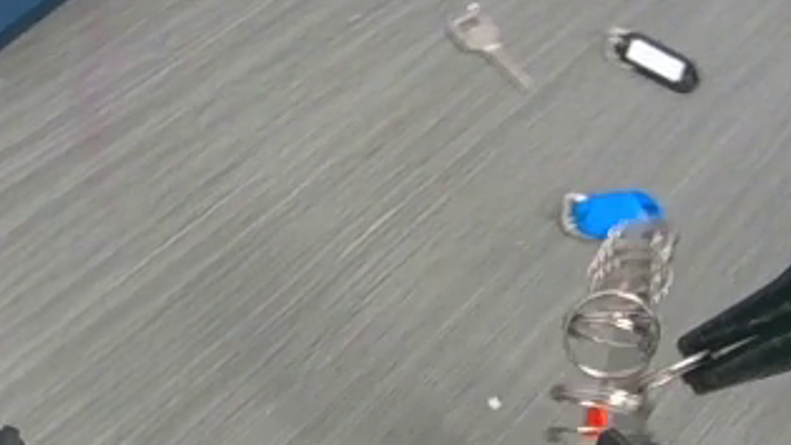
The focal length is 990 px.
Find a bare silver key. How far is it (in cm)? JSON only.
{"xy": [473, 31], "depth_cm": 49.6}
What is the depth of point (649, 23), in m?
0.529
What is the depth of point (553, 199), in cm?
46.4
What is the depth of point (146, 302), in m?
0.395
